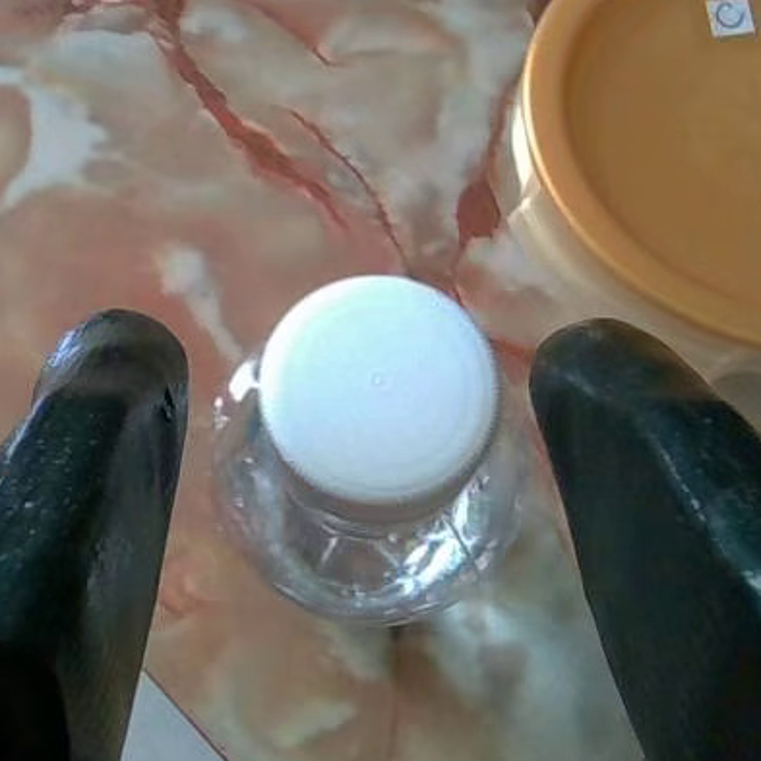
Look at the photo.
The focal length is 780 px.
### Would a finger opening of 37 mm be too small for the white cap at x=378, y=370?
No.

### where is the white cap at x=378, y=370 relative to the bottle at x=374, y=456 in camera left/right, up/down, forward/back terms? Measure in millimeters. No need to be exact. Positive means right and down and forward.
[+1, -8, +4]

